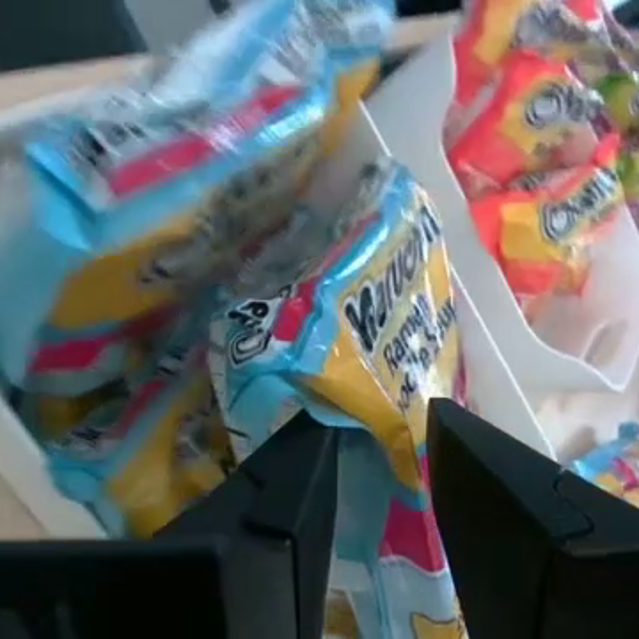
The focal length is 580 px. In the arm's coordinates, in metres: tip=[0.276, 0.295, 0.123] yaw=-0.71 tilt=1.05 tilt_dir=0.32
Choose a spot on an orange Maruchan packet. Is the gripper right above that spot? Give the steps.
Orange Maruchan packet: pixel (529, 134)
Spot straight below the gripper: (382, 425)
Gap right in the image ≈ 0.128 m
Gap up in the image ≈ 0.178 m
Image right, in the arm's axes = (cos(yaw), sin(yaw)) = (cos(-0.71), sin(-0.71)) = (0.758, -0.652)
Image up, in the arm's axes = (-sin(yaw), cos(yaw)) = (0.652, 0.758)
Move = gap right × image right + gap up × image up = 0.128 × (0.758, -0.652) + 0.178 × (0.652, 0.758) = (0.213, 0.051) m
Goal = tip + move = (0.276, 0.295) + (0.213, 0.051) = (0.489, 0.346) m
Distance to move = √(0.213² + 0.051²) = 0.219 m
Lined up (within 0.02 m)? 0.219 ≥ 0.02, so no
